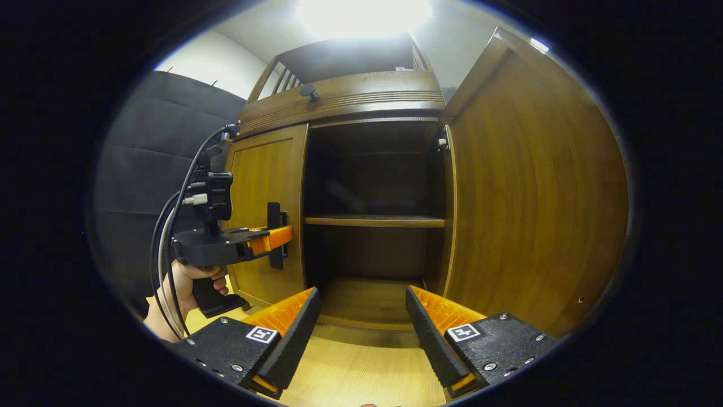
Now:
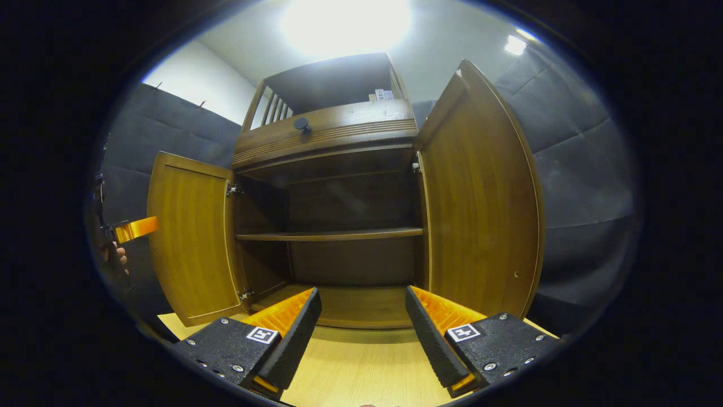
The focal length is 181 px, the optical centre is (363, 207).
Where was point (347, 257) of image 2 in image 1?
[353, 245]
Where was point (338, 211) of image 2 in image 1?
[347, 193]
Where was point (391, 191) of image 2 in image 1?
[408, 174]
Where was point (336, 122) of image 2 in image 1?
[349, 90]
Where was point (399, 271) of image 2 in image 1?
[409, 265]
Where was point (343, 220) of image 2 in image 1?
[352, 204]
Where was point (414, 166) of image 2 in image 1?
[441, 143]
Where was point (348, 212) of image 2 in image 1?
[358, 195]
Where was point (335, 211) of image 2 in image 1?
[344, 193]
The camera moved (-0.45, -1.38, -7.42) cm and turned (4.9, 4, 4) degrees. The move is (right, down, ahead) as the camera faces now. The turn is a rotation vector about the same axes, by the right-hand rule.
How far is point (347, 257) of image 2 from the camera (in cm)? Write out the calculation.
Same point in image 1: (353, 245)
Lens distortion: too large to triangulate
Depth ≈ 73.2 cm
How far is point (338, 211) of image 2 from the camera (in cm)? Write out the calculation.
Same point in image 1: (347, 193)
Lens distortion: small
Without the rotation = (347, 193) rotated by (-4.9, -4, -4) degrees = (334, 210)
Shift in x = 334 - 338 = -4 px, too small to triangulate
Depth ≈ 71.9 cm
